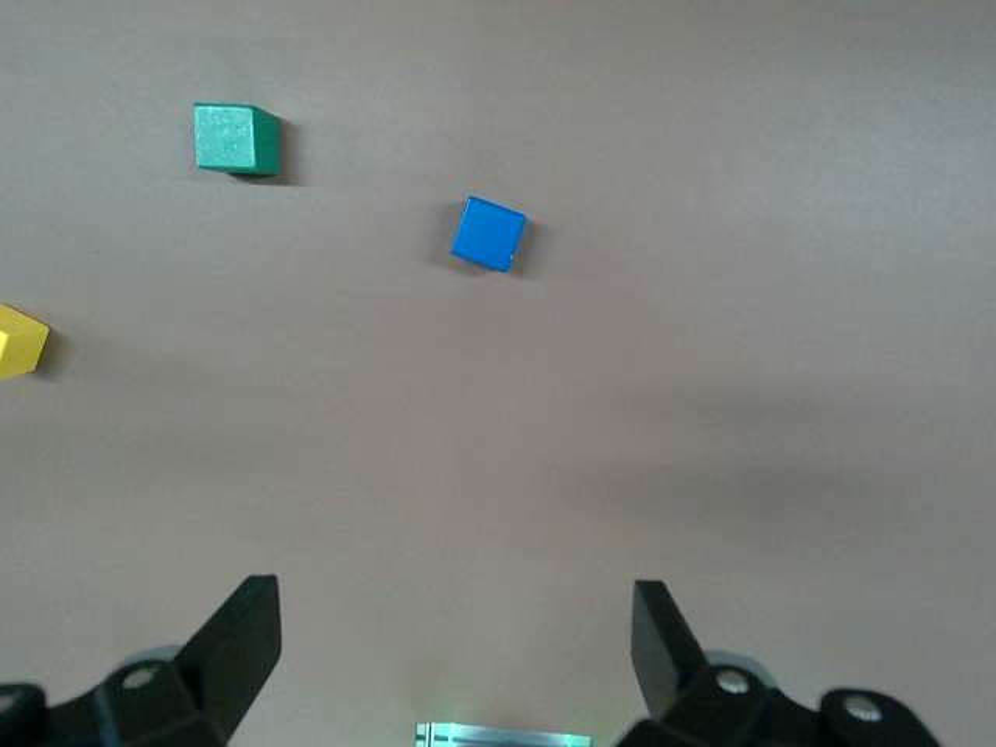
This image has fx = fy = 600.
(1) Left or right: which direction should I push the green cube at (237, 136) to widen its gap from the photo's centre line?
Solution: left
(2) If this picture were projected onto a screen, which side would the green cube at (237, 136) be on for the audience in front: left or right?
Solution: left
